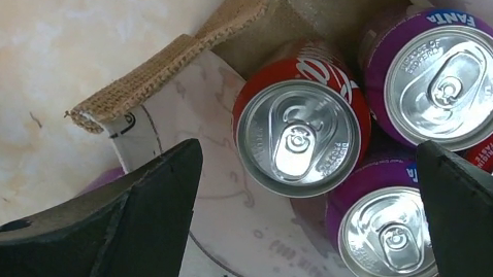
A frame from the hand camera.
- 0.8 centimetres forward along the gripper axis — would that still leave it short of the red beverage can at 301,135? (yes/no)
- Yes
